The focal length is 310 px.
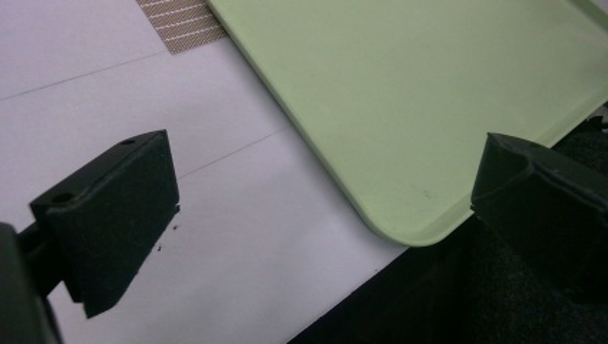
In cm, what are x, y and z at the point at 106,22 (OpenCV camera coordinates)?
(-13.6, -10.4, 21.4)

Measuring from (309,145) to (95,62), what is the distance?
148mm

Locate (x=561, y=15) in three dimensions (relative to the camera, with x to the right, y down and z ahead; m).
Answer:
(0.276, -0.167, 0.329)

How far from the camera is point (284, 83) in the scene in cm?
21.8

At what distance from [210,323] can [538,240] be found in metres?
0.140

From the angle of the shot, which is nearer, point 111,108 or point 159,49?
point 111,108

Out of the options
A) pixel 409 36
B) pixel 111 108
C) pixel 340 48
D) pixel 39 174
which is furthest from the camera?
pixel 409 36

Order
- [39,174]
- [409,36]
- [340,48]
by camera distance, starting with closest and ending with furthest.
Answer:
[39,174] → [340,48] → [409,36]

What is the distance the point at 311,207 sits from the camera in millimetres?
187

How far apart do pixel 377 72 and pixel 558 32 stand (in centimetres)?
22.6

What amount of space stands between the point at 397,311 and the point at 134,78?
0.756 feet

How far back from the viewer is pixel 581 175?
0.208 ft

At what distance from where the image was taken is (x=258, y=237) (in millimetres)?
172

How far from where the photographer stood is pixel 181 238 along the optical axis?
0.164 metres

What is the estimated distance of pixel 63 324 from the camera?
137mm

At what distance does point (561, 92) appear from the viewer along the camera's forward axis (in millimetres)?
275

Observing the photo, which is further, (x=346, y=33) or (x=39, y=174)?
(x=346, y=33)

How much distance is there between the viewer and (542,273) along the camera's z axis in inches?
2.63

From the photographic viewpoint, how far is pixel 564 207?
0.061m

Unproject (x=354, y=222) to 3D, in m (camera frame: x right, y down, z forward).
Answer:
(0.032, 0.031, 0.189)

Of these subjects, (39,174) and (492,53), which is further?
(492,53)

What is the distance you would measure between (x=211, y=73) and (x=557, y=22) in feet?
1.174

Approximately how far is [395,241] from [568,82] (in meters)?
0.252
